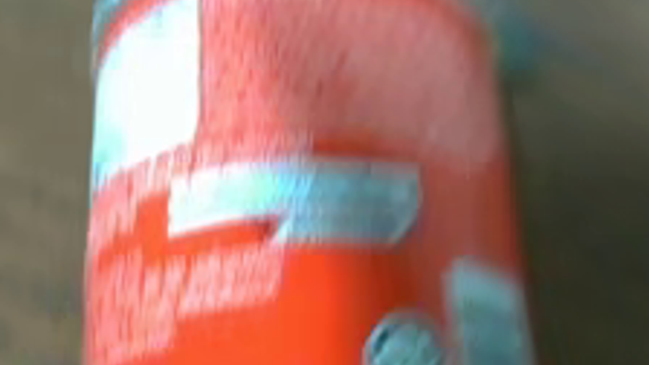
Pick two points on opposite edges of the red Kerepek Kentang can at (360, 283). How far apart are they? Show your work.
Real size ≈ 6.0 cm
Edges: (86, 308), (519, 269)
Apparent size = √((519 − 86)² + (308 − 269)²) = 435 px
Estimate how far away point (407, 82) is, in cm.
13.2
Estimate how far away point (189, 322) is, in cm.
11.4
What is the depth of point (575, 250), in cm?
19.8
